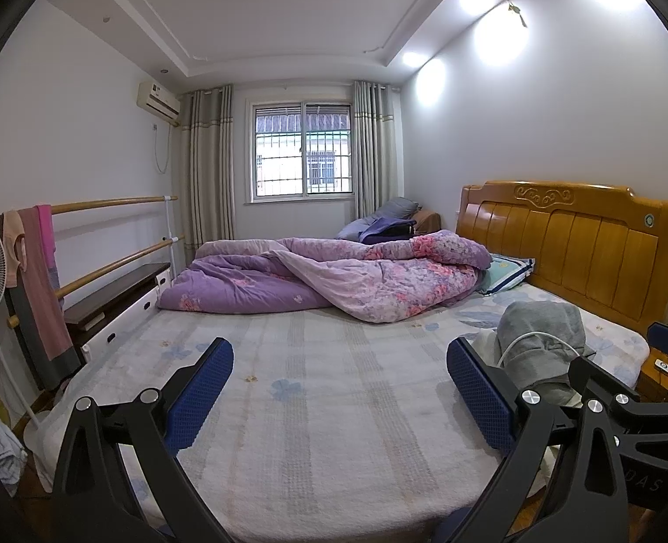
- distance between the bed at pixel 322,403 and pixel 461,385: 0.591 meters.
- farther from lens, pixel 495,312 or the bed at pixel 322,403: Pixel 495,312.
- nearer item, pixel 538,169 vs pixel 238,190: Pixel 538,169.
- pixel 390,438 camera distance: 0.486 meters.
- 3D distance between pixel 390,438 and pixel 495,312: 0.811 meters.
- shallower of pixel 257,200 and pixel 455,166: Pixel 455,166.
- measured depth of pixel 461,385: 0.096 meters.
